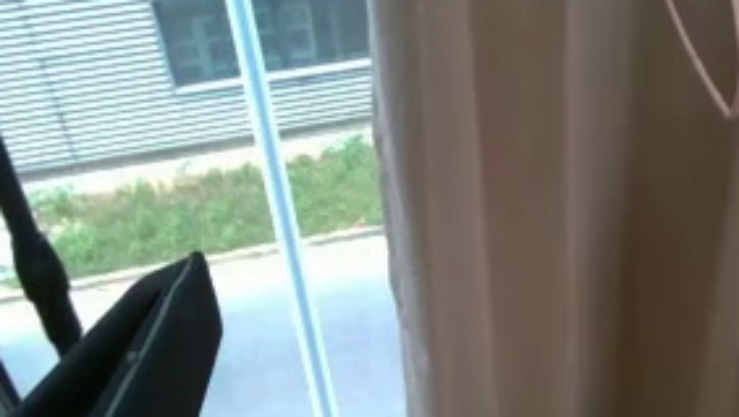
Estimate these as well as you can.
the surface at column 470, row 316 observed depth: 104.0 cm
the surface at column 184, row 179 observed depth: 122.8 cm
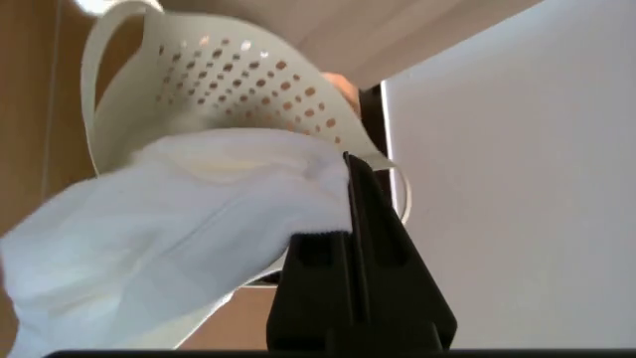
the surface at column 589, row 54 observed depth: 66.6 cm
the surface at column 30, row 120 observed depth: 52.4 cm
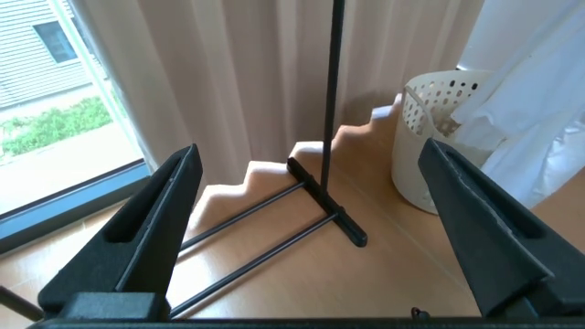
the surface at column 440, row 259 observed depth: 84.1 cm
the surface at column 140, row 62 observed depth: 59.9 cm
